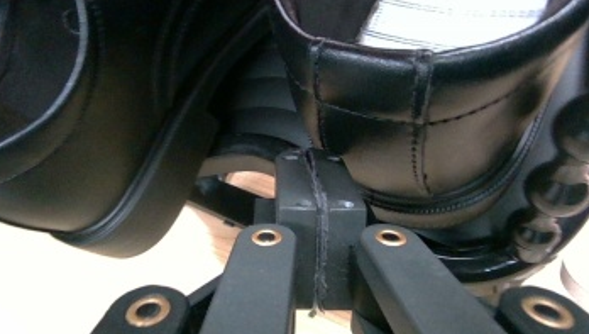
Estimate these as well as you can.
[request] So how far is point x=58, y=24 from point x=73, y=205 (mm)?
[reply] 92 mm
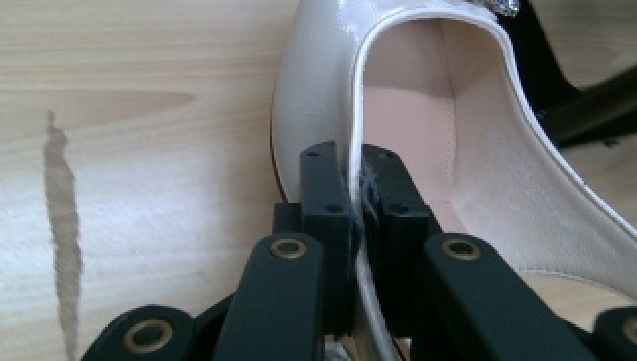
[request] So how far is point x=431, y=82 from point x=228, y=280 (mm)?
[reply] 110 mm
